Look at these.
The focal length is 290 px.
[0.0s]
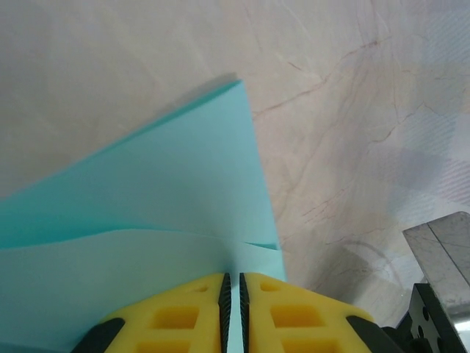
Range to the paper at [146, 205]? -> 6.7 centimeters
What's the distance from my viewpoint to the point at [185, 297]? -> 7.2 centimeters
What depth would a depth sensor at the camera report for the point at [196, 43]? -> 6.3 centimeters
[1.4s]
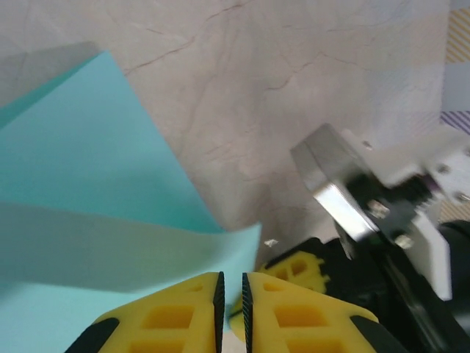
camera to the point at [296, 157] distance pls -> 13.3 centimeters
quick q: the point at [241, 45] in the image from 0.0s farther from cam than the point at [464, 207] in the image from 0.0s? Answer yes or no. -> no
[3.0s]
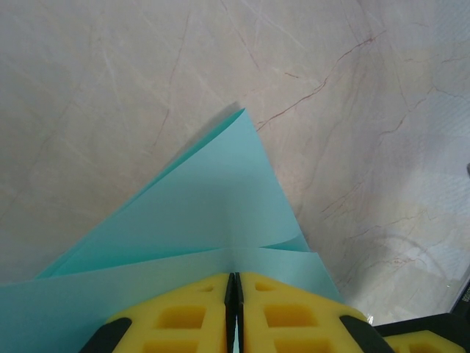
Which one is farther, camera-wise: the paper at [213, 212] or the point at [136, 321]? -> the paper at [213, 212]
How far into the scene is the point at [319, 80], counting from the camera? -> 10.4 centimeters
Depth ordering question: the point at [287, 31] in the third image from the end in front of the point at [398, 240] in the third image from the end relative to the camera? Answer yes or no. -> yes
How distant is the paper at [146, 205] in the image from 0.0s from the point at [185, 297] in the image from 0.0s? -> 2.5 centimeters
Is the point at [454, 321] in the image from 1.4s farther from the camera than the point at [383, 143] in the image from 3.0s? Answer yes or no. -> no
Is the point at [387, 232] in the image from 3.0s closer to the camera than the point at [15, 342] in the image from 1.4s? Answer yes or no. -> no
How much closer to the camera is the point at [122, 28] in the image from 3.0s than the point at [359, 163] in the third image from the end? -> 7.6 centimeters
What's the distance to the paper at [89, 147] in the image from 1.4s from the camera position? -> 10.3 centimeters
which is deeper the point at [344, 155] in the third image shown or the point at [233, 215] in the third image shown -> the point at [344, 155] in the third image shown
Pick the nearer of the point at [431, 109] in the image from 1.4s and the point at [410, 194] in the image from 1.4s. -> the point at [410, 194] in the image from 1.4s
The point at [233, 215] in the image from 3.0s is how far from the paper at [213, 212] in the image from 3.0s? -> 0.8 centimeters
